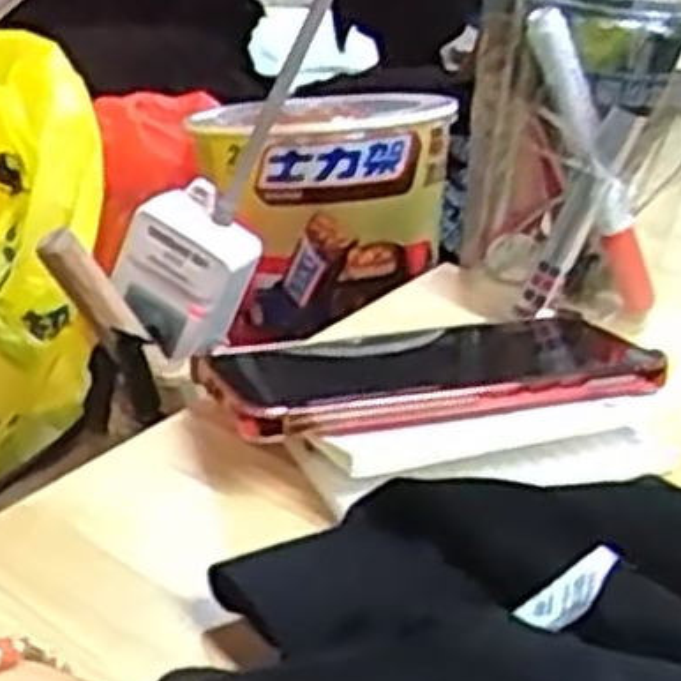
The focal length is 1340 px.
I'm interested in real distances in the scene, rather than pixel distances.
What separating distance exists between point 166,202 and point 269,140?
0.065 meters

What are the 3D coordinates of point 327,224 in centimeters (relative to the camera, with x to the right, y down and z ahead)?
(-0.7, -6.0, 70.2)

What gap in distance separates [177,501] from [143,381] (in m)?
0.140

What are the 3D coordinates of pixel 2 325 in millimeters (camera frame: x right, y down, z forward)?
(-168, -8, 658)

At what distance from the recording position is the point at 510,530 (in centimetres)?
40.7

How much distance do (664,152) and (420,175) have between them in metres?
0.177

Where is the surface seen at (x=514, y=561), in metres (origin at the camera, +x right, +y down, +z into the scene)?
(0.051, 0.066, 0.400)

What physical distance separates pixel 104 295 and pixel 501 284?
0.181m

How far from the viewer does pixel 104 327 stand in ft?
1.969

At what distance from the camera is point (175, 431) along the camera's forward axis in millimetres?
503

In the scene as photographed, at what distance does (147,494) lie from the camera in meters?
0.466

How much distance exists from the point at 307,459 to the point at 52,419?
31.2 cm

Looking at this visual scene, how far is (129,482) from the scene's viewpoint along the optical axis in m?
0.475

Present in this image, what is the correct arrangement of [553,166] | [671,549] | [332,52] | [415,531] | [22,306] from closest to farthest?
[671,549] < [415,531] < [553,166] < [22,306] < [332,52]

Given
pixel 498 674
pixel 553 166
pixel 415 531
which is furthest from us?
pixel 553 166

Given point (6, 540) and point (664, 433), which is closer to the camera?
point (6, 540)

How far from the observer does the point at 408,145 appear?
0.702 metres

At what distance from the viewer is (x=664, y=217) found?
65.1cm

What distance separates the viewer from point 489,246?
621mm

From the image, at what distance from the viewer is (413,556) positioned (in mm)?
414

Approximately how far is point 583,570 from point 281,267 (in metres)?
0.399

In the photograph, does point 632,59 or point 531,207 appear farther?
point 531,207

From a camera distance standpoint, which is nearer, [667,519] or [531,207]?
[667,519]
